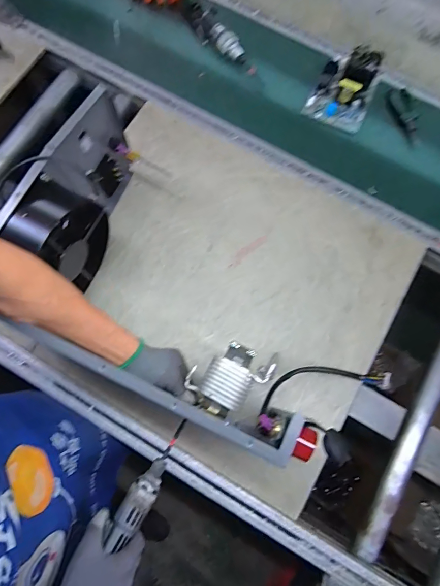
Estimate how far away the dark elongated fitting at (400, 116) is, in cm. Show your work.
Opposite edges: (391, 88), (411, 145)
Real size ≈ 13.9 cm
Size in the image = √((411 - 391)² + (145 - 88)²) = 60 px
Focal length ≈ 370 px
Distance = focal length · real size / size in the image = 370 · 13.9 / 60 = 85.7 cm
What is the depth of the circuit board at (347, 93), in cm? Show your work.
Opposite edges: (362, 45), (327, 124)
Real size ≈ 19.6 cm
Size in the image = √((362 - 327)² + (124 - 45)²) = 86 px
Distance = focal length · real size / size in the image = 370 · 19.6 / 86 = 84.3 cm
